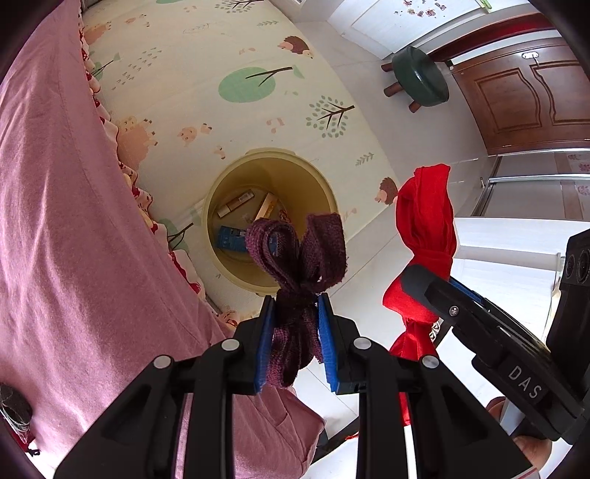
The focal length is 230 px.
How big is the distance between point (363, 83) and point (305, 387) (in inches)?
54.55

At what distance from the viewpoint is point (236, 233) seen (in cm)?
61.2

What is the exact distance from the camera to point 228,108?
2.007ft

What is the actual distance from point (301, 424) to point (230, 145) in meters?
0.72

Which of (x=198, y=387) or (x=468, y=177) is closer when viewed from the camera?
(x=198, y=387)

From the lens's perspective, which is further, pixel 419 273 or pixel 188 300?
pixel 188 300

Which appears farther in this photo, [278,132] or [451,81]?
[451,81]

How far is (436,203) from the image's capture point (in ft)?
0.36

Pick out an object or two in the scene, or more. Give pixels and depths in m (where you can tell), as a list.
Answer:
- wooden door (535, 96)
- red cloth (424, 221): 0.115 m
- yellow bin (229, 181)
- knotted dark purple knitted cloth (299, 254): 0.110 m

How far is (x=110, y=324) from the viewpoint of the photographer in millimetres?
128

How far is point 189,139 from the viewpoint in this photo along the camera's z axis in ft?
1.89

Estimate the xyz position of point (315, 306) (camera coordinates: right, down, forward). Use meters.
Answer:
(0.010, 0.030, 0.109)

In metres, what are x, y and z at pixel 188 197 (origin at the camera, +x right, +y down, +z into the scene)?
(-0.313, -0.141, 0.595)

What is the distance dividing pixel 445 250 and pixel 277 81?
0.83 metres

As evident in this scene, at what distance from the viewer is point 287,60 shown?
0.67 metres

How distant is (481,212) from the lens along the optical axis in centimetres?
101.8

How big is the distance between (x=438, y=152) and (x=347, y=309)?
104.8 cm

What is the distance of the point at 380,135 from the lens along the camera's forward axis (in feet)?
2.86
